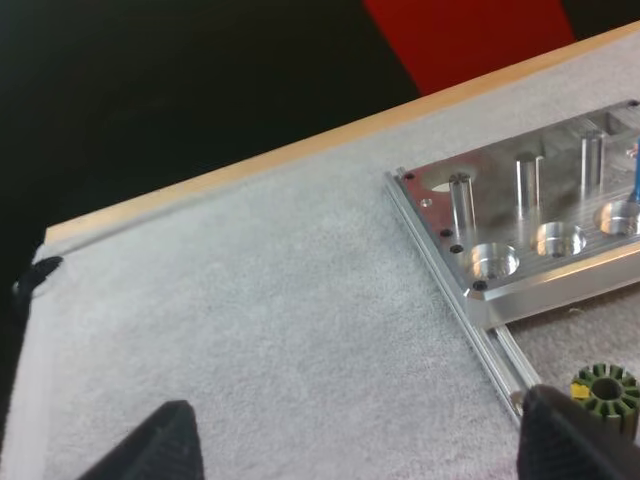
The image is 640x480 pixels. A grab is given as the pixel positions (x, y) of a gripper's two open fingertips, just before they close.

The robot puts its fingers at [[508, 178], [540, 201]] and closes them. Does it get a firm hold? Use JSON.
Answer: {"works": true}

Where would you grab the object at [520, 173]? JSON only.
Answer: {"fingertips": [[501, 190], [553, 187]]}

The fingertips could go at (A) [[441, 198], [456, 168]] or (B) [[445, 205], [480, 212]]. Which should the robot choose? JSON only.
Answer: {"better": "B", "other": "misses"}

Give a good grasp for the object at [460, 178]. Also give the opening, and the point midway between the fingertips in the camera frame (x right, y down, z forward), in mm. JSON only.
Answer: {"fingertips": [[447, 201], [479, 215]], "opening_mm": 33, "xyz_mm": [105, -34, 490]}

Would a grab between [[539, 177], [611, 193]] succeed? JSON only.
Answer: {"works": false, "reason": "misses"}

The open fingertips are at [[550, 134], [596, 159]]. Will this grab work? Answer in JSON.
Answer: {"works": false, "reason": "finger_hits_object"}

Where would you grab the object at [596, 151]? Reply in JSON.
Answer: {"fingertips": [[576, 159], [607, 176]]}

